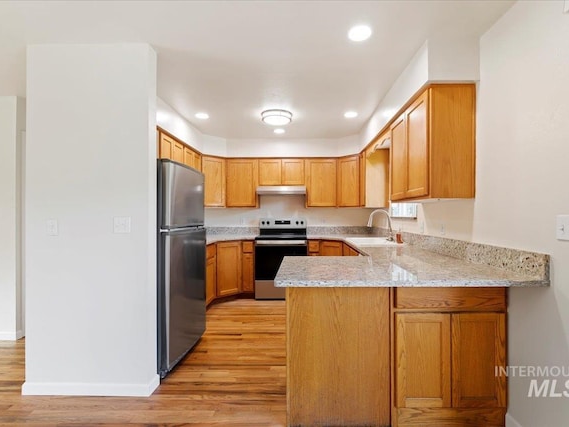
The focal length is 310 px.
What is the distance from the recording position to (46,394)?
2.18 m

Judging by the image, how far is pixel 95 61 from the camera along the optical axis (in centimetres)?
219

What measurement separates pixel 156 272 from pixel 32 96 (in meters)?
1.47

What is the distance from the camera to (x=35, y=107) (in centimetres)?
221

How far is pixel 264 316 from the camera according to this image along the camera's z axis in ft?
12.3

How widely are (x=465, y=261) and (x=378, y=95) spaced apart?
1.77 metres

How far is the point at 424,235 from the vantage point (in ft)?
9.16

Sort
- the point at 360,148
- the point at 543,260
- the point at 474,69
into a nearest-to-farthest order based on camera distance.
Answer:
1. the point at 543,260
2. the point at 474,69
3. the point at 360,148

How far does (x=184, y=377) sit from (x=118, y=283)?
0.86 m

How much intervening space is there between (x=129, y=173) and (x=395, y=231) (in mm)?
2769

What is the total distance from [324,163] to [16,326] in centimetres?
410

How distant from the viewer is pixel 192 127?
413 cm

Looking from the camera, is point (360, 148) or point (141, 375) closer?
point (141, 375)

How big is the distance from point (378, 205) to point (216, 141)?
101 inches

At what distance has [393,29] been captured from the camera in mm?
1911

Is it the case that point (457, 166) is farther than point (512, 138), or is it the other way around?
point (457, 166)

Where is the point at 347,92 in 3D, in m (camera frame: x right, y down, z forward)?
(0.60, -1.15, 2.94)

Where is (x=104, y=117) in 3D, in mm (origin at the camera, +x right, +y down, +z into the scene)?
(-1222, -654, 2182)

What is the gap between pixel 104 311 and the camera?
2.18 metres

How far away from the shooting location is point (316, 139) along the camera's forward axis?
481 centimetres

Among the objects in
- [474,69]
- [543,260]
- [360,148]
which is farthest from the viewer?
[360,148]

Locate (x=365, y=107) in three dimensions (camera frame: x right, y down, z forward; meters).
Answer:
(0.88, -1.15, 3.34)

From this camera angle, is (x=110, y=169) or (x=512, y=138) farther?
(x=110, y=169)
